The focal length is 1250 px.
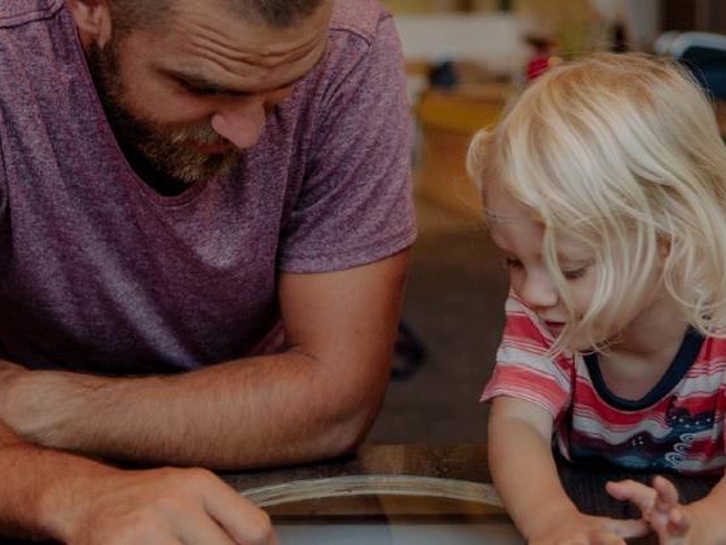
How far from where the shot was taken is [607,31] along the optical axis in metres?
5.20

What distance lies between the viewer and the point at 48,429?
3.74 ft

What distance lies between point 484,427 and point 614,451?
1710 mm

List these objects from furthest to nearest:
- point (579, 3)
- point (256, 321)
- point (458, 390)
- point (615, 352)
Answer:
point (579, 3), point (458, 390), point (256, 321), point (615, 352)

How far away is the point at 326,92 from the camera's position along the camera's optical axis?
1.21 m

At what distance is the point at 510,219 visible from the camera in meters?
1.00

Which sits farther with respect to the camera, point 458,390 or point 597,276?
point 458,390

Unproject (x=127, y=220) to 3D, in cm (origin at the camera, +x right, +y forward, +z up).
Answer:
(-22, 118, 5)

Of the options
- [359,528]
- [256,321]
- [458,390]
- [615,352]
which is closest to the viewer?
[359,528]

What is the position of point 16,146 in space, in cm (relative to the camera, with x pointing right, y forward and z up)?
(-32, 113, 11)

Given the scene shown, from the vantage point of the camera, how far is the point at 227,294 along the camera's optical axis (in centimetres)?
127

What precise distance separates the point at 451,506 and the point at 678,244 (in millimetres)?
278

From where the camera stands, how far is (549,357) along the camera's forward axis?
110 cm

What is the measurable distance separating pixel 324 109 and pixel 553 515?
481 millimetres

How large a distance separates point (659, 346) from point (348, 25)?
0.43m

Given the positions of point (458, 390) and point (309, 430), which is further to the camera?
point (458, 390)

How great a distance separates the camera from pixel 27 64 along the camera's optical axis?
1.13 m

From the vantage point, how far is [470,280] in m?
4.52

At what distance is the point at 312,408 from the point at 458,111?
11.9ft

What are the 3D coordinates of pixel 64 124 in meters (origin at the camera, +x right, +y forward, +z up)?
(-0.28, 1.15, 0.14)

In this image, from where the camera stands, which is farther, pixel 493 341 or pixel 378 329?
pixel 493 341

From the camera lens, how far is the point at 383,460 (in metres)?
1.08

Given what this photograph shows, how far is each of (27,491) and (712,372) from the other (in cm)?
57
